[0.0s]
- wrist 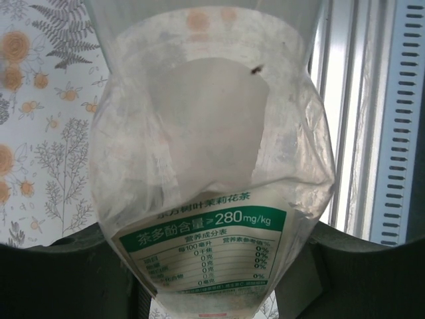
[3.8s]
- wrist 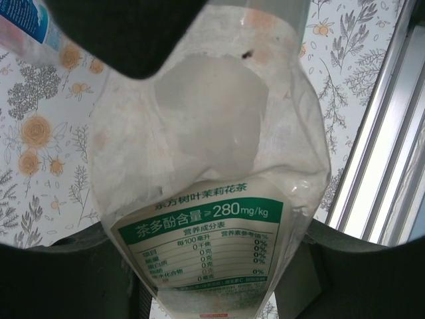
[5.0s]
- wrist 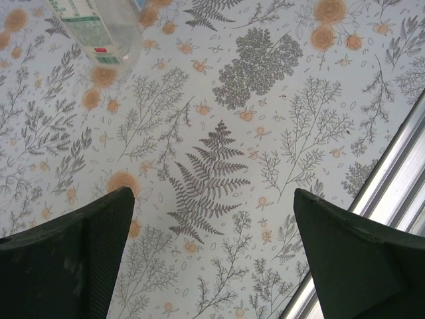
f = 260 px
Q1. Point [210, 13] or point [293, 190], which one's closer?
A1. point [293, 190]

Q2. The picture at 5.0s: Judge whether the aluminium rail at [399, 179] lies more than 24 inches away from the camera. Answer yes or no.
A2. no

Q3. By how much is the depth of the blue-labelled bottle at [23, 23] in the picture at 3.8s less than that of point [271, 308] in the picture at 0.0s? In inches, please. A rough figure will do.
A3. 2

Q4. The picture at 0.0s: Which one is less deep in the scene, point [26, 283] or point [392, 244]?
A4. point [26, 283]

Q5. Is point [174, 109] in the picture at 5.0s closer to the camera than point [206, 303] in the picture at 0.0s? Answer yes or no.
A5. no

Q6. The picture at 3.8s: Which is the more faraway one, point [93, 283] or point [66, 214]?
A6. point [66, 214]

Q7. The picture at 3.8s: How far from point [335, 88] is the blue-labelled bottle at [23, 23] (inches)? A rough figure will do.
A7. 13

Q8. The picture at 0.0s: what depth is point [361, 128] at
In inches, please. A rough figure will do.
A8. 12

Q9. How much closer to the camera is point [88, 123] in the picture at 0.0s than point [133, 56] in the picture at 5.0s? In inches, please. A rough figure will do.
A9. 2

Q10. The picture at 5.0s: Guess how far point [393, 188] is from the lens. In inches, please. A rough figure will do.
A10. 12

